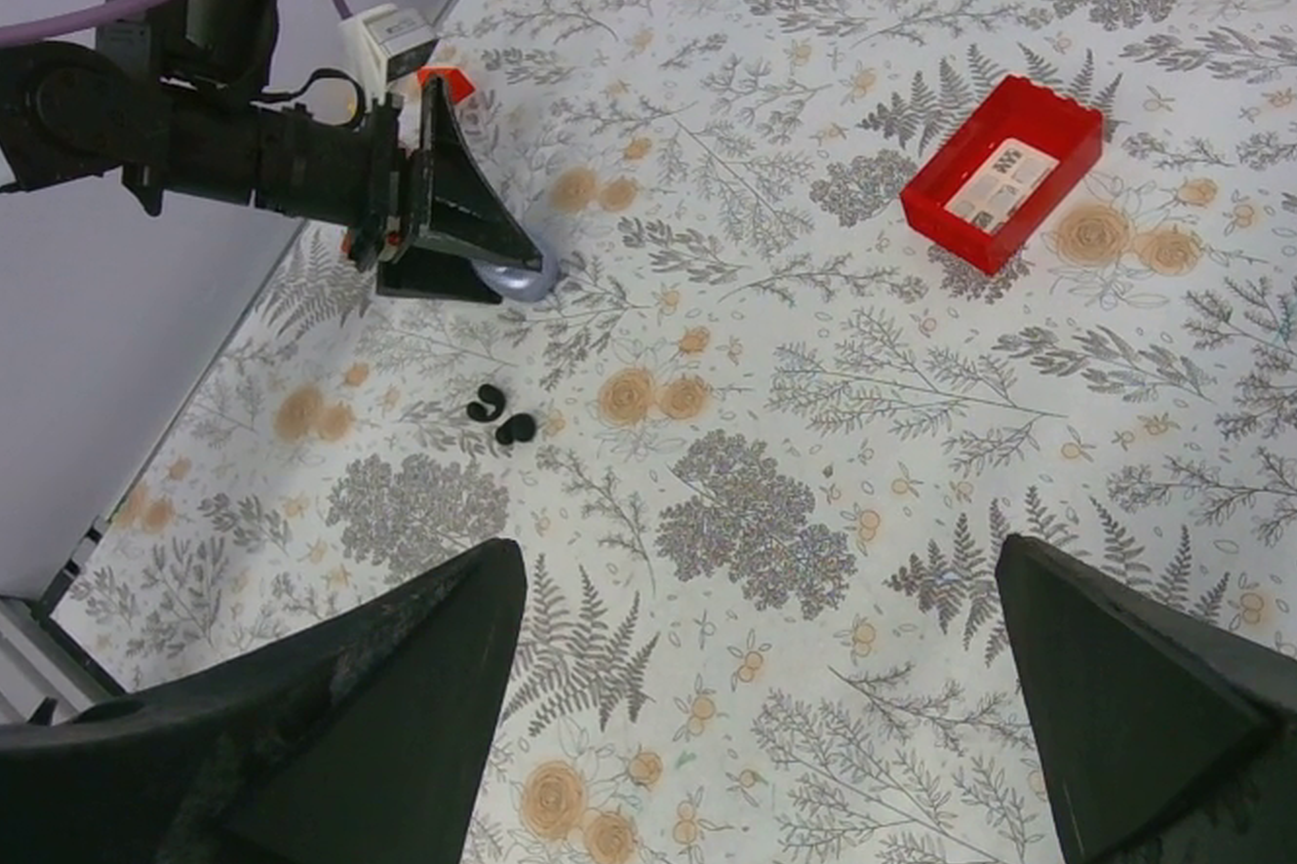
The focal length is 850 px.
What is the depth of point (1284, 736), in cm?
6.8
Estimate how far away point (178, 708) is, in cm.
7.5
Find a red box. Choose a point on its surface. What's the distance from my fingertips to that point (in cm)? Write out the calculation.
Where the fingertips would meet: pixel (760, 558), depth ≈ 14.9 cm
Red box: pixel (1022, 112), depth ≈ 48.5 cm
Forward = object depth - fingertip depth = 48.5 - 14.9 = 33.6 cm
Right of the fingertips ≈ 15.0 cm
Down from the fingertips ≈ -21.6 cm
Total distance = √(forward² + right² + down²) = √(33.6² + 15.0² + (-21.6)²) = 42.7 cm
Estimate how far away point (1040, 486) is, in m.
0.426
